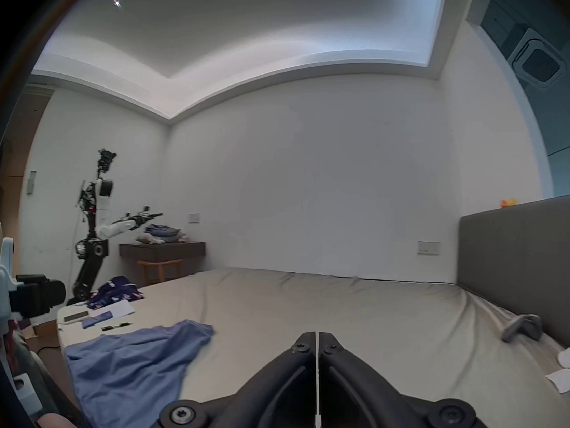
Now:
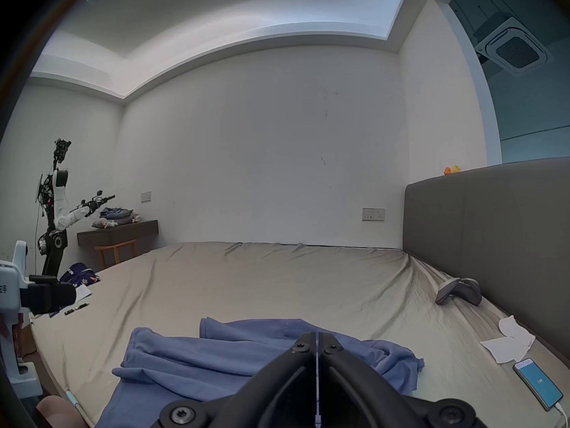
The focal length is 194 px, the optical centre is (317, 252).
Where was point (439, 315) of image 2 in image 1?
[507, 353]
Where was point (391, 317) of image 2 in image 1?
[467, 358]
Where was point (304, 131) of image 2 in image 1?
[359, 162]
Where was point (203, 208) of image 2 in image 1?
[254, 234]
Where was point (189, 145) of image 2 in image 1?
[241, 171]
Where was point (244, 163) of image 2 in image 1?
[298, 192]
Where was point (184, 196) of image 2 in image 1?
[235, 221]
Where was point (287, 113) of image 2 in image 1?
[341, 143]
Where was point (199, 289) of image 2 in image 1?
[261, 323]
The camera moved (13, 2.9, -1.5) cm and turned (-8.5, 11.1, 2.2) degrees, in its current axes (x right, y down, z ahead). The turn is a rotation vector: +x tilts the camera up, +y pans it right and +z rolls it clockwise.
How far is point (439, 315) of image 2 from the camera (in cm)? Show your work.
In image 1: (507, 353)
Lens distortion: too large to triangulate
Depth by eye ≈ 48.5 cm
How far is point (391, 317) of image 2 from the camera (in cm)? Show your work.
In image 1: (467, 358)
Lens distortion: too large to triangulate
Depth by eye ≈ 49.7 cm
